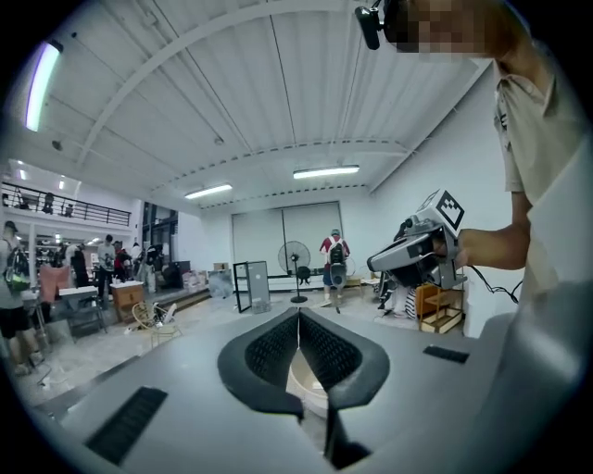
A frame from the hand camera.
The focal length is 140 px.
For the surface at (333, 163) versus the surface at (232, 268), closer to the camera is the surface at (333, 163).
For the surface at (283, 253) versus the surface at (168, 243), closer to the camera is the surface at (283, 253).
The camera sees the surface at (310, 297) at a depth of three hundred thirty-six centimetres.
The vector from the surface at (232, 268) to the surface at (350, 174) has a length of four hundred thirty-six centimetres.
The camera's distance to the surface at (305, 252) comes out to three hundred sixteen centimetres.
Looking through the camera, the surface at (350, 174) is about three hundred sixteen centimetres away.
